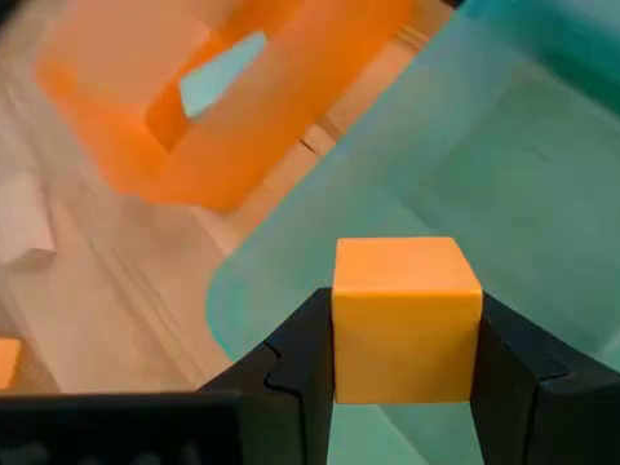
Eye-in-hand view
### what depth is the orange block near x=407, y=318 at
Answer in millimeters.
82

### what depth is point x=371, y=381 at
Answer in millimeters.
88

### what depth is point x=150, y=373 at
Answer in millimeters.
251

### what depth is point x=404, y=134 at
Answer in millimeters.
203

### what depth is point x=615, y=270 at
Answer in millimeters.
164

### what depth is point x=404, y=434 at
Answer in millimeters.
186

